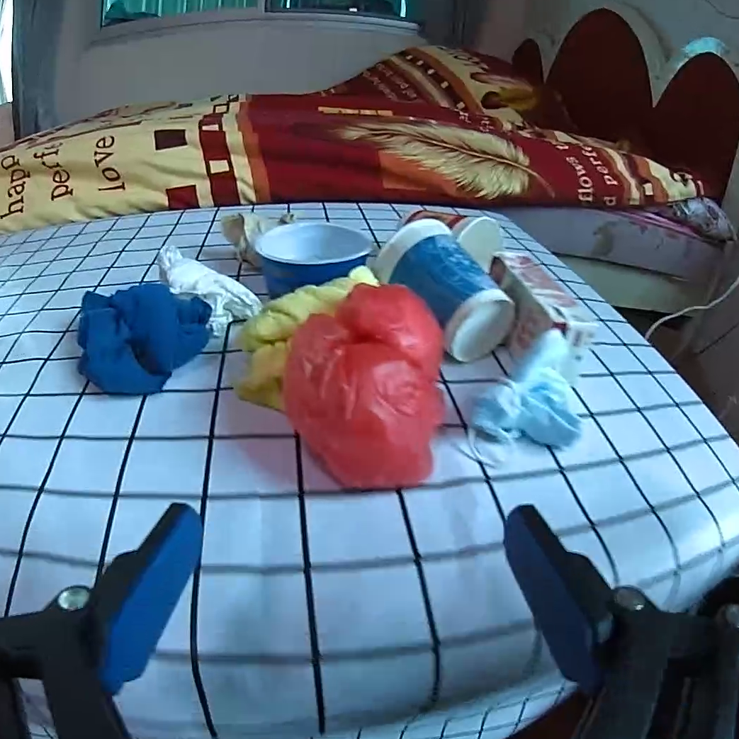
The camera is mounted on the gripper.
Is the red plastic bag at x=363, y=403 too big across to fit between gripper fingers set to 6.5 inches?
no
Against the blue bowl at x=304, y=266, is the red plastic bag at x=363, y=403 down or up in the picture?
down
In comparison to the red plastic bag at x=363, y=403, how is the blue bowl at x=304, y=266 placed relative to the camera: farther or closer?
farther
